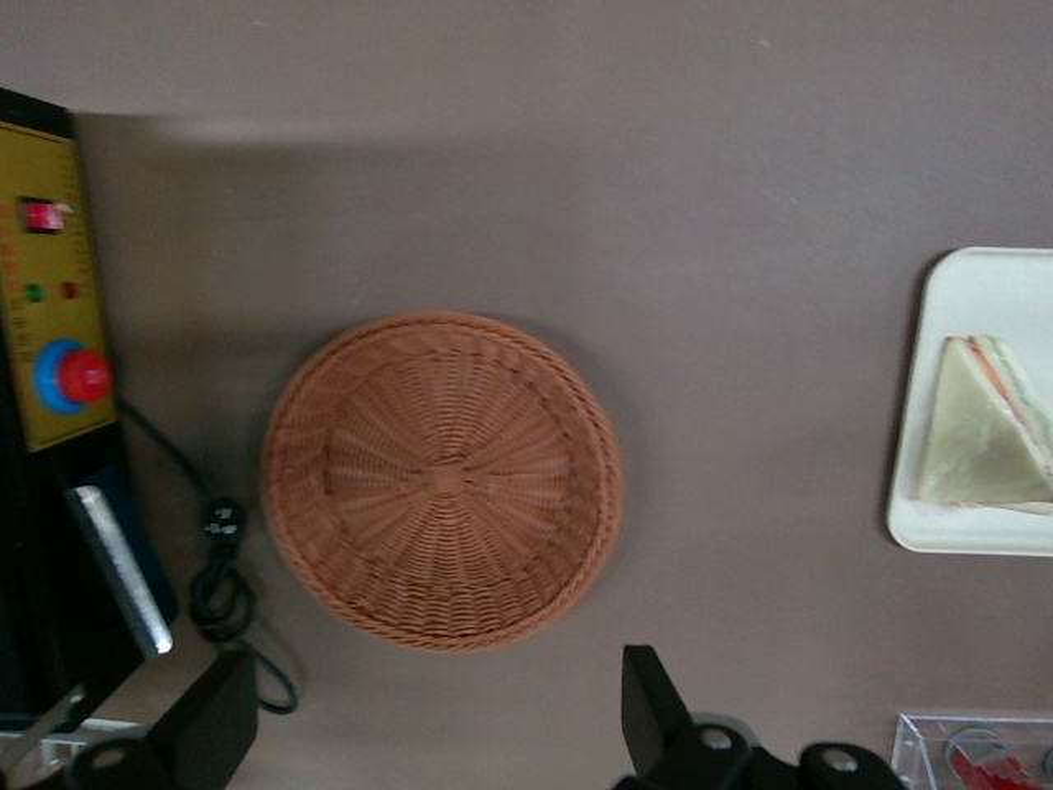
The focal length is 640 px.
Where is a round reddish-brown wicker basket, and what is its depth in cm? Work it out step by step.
Location: (445, 464)
Endpoints: (264, 482), (621, 482)
Size in the image = 621 − 264 = 357 px
Real size ≈ 29.0 cm
Depth = focal length × real size ÷ size in the image = 640 × 29.0 ÷ 357 = 52.0 cm
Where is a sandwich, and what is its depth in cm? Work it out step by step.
Location: (989, 445)
Endpoints: (985, 336), (985, 504)
Size in the image = 504 − 336 = 168 px
Real size ≈ 13.9 cm
Depth = focal length × real size ÷ size in the image = 640 × 13.9 ÷ 168 = 53.0 cm
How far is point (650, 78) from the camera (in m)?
0.49
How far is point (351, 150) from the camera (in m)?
0.51
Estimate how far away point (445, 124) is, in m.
0.51
